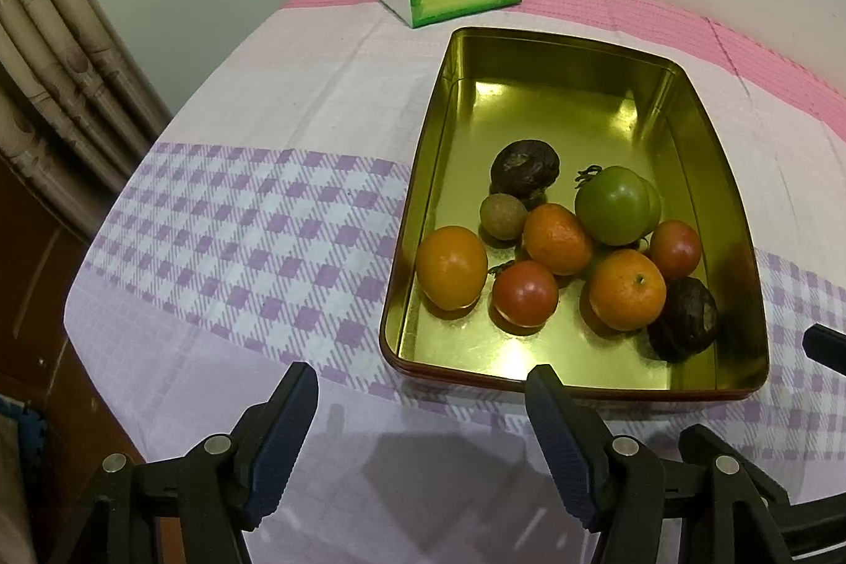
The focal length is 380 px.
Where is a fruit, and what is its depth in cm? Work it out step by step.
Location: (566, 239)
Opposite edges: (531, 212), (581, 271)
Size in the image = sqrt((581 - 531)**2 + (271 - 212)**2) = 77 px
Actual size ~ 3.7 cm
Distance = focal length * actual size / size in the image = 380 * 3.7 / 77 = 18.3 cm
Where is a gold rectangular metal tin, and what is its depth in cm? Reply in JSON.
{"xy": [691, 97], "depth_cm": 19.0}
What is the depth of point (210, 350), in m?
0.193
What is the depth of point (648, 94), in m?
0.234
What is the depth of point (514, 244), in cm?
20.1
